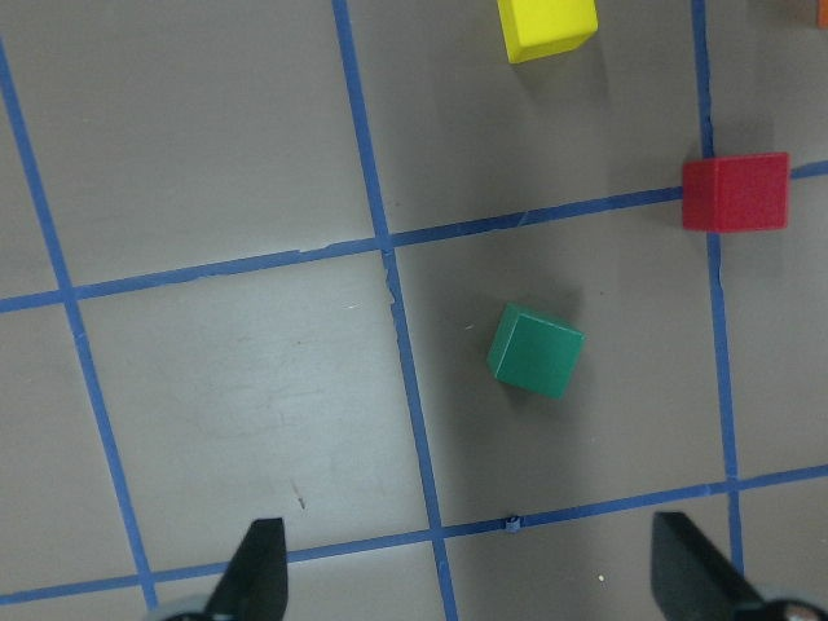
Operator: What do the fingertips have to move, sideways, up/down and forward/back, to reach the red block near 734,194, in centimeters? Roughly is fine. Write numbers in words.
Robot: right by nineteen centimetres, up by eleven centimetres, forward by twenty-four centimetres
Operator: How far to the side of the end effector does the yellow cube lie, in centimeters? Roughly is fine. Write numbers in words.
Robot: right by six centimetres
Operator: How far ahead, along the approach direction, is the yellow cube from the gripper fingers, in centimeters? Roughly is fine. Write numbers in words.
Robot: twenty-three centimetres
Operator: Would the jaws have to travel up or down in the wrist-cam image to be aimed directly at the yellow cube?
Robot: up
